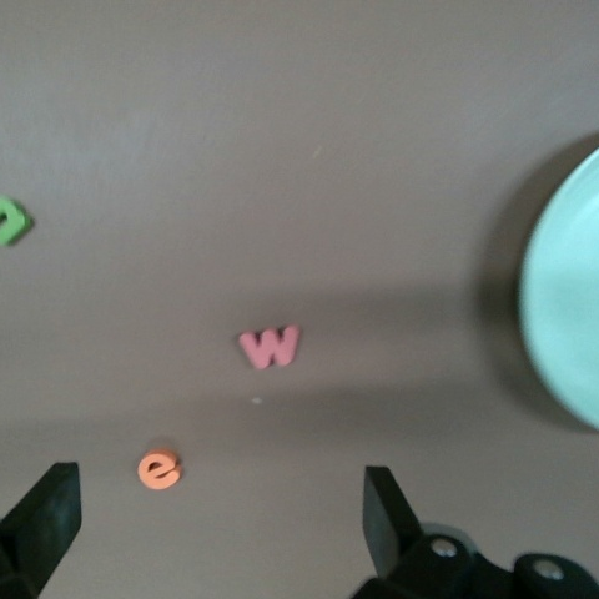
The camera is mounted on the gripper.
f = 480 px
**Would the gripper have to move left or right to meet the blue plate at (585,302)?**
Hmm, right.

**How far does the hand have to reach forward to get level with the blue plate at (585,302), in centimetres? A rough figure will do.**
About 14 centimetres, forward only.

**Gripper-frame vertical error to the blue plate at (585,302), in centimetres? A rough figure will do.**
It's 4 centimetres up.

